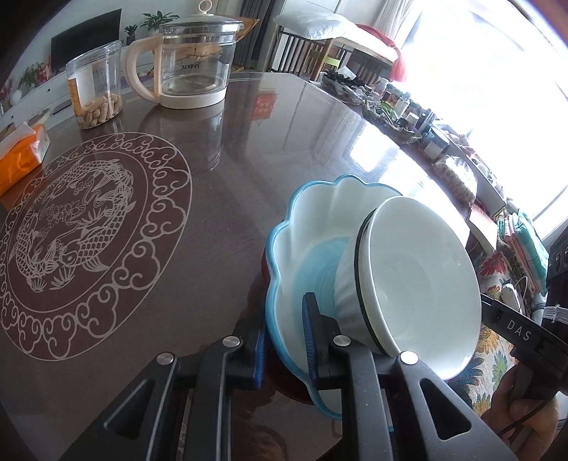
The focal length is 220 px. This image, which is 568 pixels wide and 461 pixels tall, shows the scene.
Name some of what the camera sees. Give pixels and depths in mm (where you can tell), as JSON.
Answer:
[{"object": "blue-rimmed scalloped bowl", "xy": [302, 227], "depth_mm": 142}, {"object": "orange tissue pack", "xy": [21, 160]}, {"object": "glass kettle", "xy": [192, 67]}, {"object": "glass-topped table", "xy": [249, 160]}]

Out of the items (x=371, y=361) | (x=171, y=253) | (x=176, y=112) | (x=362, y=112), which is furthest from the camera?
(x=362, y=112)

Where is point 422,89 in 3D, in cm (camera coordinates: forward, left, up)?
(197.7, -183.1, 208.9)

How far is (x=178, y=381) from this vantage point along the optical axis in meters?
0.060

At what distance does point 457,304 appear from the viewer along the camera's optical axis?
0.119m

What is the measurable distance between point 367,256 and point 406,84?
3343mm

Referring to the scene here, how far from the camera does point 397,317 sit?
12.6cm

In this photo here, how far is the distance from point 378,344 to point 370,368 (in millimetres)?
22

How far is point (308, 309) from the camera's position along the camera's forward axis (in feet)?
0.326

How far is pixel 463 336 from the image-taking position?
0.101 m

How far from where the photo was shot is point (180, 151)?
257 millimetres

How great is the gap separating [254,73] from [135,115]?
39.7 centimetres

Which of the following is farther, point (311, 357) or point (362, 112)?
point (362, 112)

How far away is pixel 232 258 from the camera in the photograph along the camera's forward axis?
202mm

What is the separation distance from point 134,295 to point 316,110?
0.500m

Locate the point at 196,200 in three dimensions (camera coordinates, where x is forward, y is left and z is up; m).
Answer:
(0.224, 0.101, 0.048)

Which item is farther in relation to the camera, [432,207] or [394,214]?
[432,207]

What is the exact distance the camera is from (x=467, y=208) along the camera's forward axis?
0.575 metres
